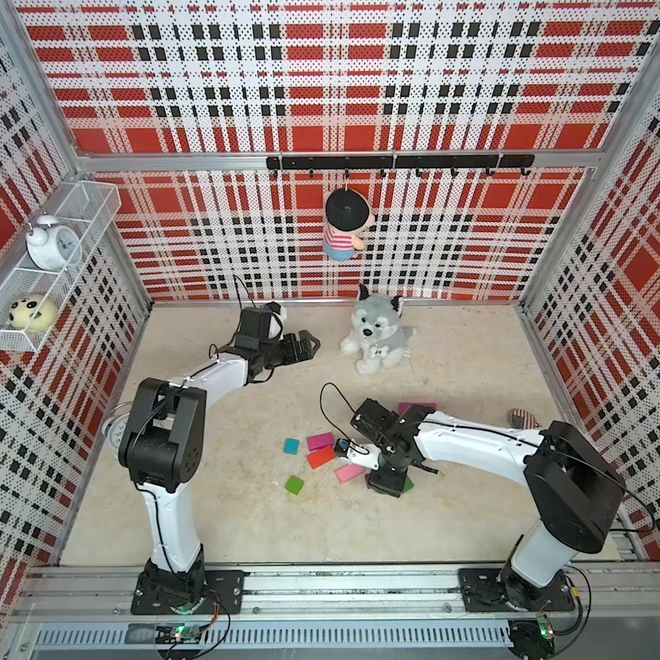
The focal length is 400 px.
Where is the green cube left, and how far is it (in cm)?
(296, 485), 88.4 cm
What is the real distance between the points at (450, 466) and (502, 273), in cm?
62.5
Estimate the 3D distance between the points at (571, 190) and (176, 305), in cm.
114.6
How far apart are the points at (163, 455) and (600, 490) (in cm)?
53.7
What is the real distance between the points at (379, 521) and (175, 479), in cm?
48.1
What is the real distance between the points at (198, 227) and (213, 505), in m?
0.699
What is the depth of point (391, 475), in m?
0.770
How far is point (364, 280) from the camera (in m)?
1.259
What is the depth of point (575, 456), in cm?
50.2
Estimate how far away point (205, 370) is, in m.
0.634
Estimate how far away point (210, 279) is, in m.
1.227
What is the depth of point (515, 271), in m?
1.202
